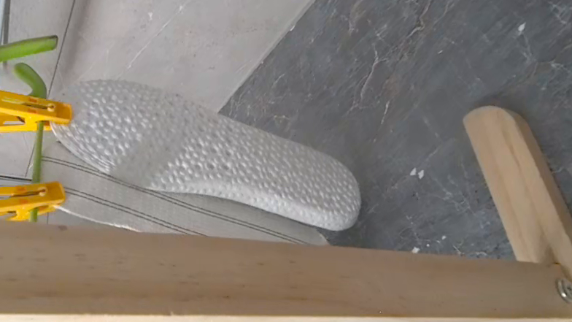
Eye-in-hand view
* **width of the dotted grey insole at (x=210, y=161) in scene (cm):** 5.1
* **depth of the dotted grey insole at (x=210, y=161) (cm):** 30.7
